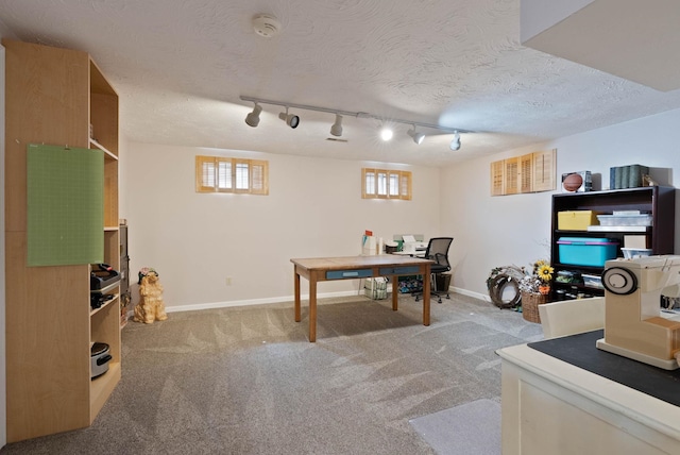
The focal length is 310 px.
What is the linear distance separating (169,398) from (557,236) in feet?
14.3

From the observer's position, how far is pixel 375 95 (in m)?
2.64

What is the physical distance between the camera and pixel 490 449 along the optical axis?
1720 mm

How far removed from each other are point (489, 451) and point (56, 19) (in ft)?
10.8

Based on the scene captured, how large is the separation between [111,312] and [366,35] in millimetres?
2687

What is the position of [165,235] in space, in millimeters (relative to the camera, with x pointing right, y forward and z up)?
(-2435, 4379, -111)

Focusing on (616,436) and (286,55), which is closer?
(616,436)

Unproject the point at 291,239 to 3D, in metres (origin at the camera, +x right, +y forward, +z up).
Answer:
(-0.77, 5.03, -0.20)

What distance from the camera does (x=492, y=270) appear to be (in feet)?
15.6

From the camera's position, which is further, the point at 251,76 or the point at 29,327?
the point at 251,76

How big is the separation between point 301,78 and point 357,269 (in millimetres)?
1948

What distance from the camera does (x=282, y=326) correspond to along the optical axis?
377 cm

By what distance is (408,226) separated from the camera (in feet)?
19.1

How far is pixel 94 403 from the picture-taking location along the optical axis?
6.56 ft

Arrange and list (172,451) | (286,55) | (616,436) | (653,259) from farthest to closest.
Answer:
(286,55) → (172,451) → (653,259) → (616,436)

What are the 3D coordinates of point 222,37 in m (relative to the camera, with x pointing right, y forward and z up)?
(-0.69, 1.85, 1.11)

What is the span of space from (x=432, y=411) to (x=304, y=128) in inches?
117

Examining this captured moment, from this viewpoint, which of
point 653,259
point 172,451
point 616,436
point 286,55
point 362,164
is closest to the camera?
point 616,436

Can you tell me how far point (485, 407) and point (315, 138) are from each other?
3.30 metres

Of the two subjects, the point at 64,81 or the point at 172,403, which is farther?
the point at 172,403

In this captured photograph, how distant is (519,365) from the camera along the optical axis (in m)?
1.02

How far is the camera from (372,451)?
172 cm

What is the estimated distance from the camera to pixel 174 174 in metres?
4.39
